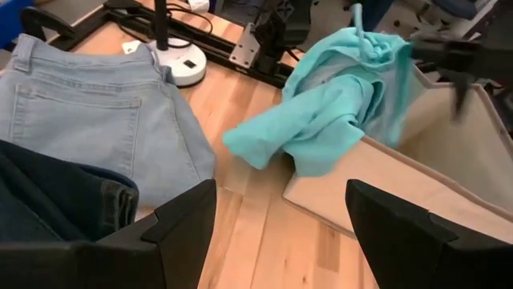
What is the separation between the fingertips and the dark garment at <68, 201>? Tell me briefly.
The gap from the gripper tips to the dark garment at <68, 201> is around 20.4 cm.

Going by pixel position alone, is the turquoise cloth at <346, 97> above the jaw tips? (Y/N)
Y.

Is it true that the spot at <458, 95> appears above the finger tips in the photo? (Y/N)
Y.

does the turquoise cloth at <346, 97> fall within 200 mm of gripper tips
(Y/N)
N.

